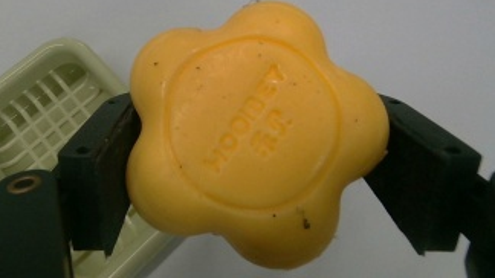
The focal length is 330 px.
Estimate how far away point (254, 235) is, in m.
0.066
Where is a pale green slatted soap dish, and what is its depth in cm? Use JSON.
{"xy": [17, 121], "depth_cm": 18.4}
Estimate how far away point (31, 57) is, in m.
0.180
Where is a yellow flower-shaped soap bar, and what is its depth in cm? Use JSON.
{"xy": [266, 129], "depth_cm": 6.7}
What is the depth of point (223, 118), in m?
0.069
